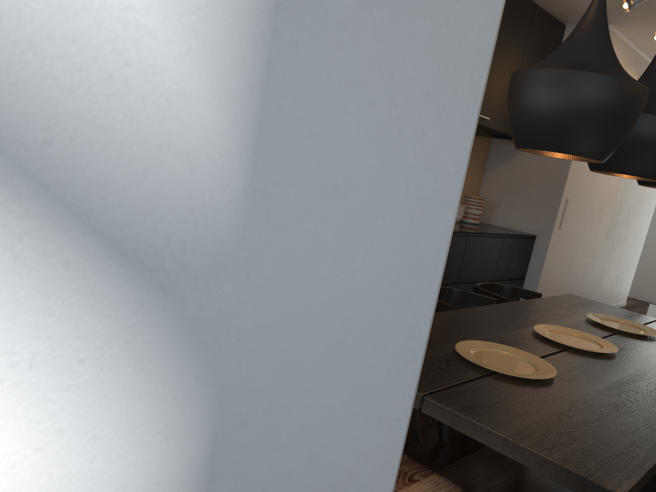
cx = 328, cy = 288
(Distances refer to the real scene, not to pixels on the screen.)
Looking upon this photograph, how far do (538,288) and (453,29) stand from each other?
18.4 feet

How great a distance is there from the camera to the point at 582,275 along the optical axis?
6241mm

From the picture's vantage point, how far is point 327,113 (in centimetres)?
20

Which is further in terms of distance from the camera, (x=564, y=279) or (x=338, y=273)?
(x=564, y=279)

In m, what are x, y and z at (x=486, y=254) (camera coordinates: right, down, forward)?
(1.35, -0.30, 4.84)

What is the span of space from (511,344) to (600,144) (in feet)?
2.89

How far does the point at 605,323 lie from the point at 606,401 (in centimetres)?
132

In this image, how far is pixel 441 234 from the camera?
0.92 feet

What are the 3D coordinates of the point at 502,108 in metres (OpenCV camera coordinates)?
(1.47, -1.52, 4.79)

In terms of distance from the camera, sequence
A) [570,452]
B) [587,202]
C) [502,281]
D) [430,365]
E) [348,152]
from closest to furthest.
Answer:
[348,152] < [570,452] < [430,365] < [502,281] < [587,202]

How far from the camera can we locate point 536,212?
543 cm

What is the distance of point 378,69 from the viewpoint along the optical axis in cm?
22

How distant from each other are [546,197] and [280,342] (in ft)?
18.4

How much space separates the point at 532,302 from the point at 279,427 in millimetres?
3228

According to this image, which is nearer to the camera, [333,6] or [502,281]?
[333,6]

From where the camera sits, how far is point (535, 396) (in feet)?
5.75

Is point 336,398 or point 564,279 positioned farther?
point 564,279

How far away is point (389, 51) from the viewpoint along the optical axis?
218mm

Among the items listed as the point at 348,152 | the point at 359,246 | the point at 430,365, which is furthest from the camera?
the point at 430,365

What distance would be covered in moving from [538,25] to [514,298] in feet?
7.98

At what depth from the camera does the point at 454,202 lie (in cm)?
28

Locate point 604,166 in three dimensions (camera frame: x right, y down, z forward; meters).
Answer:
(1.11, -0.49, 2.27)

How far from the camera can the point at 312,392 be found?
243 millimetres
